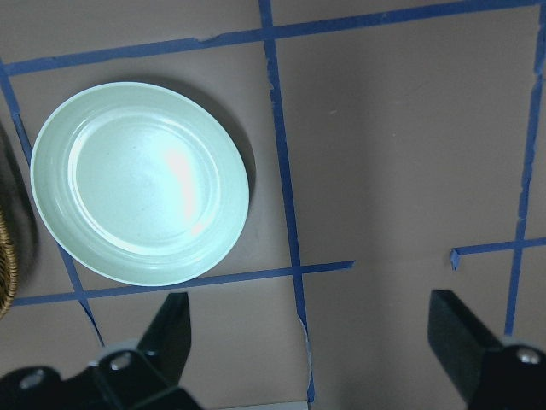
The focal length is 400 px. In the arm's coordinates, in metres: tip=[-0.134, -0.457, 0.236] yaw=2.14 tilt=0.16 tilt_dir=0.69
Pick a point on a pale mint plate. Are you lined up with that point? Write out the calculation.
Pale mint plate: pixel (139, 181)
Where the gripper would land: (291, 156)
Error right in the image: about -0.146 m
Error up in the image: about -0.019 m
Image right, in the arm's axes = (cos(yaw), sin(yaw)) = (cos(2.14), sin(2.14)) = (-0.539, 0.842)
Image up, in the arm's axes = (-sin(yaw), cos(yaw)) = (-0.842, -0.539)
Move = error right * image right + error up * image up = -0.146 * (-0.539, 0.842) + (-0.019) * (-0.842, -0.539) = (0.095, -0.113) m
Target = tip + move = (-0.134, -0.457) + (0.095, -0.113) = (-0.039, -0.570) m
Distance to move = sqrt(0.095^2 + (-0.113)^2) = 0.148 m
Lined up (within 0.02 m)? 0.148 >= 0.02, so no
